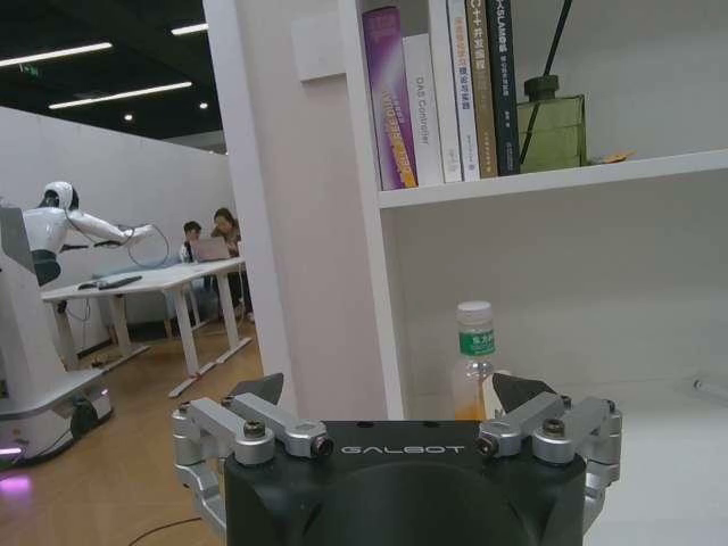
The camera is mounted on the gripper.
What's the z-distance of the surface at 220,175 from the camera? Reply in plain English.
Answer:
From where the picture was taken, the surface at 220,175 is about 6.37 m away.
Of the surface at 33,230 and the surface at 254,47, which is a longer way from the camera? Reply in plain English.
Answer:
Of the surface at 33,230 and the surface at 254,47, the one with the larger depth is the surface at 33,230.
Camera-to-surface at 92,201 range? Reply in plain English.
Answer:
The surface at 92,201 lies at roughly 4.30 m from the camera.
